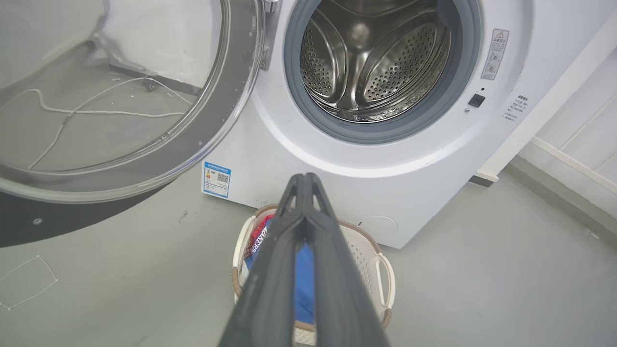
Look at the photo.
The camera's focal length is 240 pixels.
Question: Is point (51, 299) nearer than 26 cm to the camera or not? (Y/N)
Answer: N

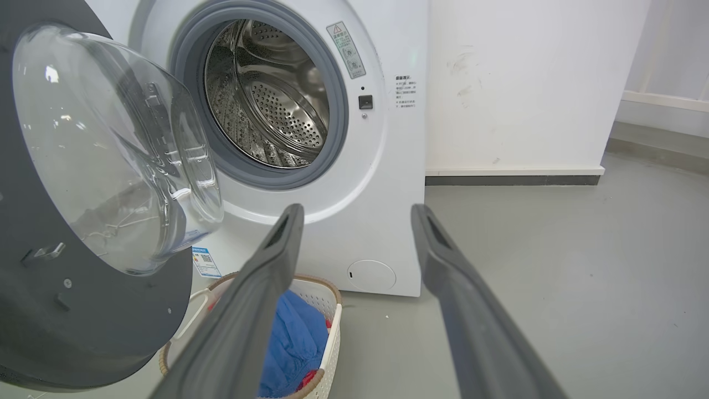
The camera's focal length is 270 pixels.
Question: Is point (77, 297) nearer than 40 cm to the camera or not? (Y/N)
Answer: Y

